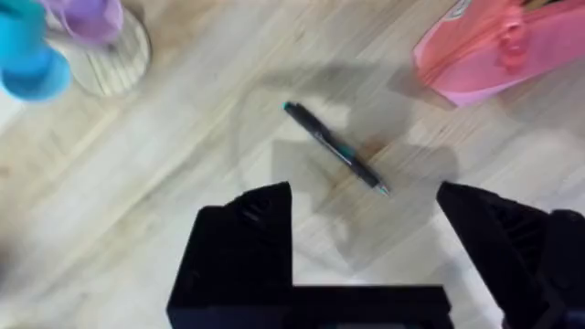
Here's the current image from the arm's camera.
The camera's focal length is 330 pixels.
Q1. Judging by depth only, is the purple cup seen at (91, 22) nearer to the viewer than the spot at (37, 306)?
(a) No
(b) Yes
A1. b

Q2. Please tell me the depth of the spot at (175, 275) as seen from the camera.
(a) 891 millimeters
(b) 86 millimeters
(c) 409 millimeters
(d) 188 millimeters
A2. c

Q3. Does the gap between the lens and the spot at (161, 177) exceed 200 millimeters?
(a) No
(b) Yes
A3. b

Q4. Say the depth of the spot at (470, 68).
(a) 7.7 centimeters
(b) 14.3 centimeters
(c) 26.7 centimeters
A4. c

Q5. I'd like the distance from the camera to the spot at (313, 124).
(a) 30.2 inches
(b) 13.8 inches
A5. b

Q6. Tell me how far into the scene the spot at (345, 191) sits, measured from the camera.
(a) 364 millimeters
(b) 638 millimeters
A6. a

